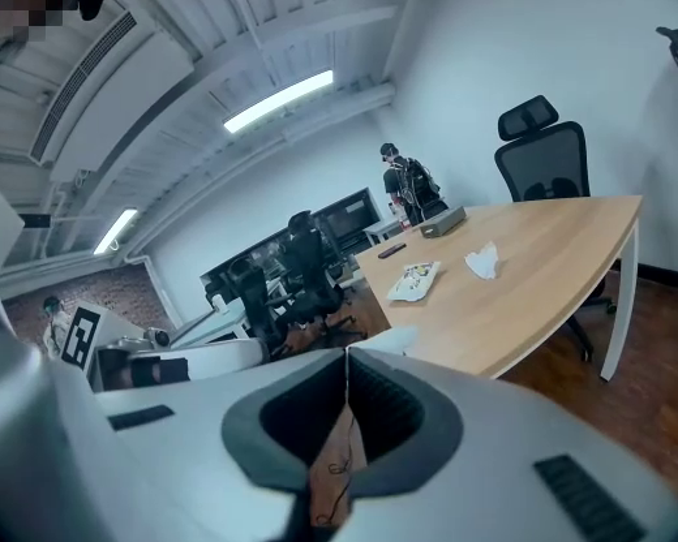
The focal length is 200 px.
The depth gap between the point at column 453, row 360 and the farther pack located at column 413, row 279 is 0.8ft.
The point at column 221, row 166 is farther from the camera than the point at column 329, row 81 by 3.0ft.
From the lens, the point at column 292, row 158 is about 9.5ft away.
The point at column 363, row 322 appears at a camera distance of 6.5ft.
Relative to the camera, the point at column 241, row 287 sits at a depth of 4.7ft.
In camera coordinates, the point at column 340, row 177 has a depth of 9.8ft.
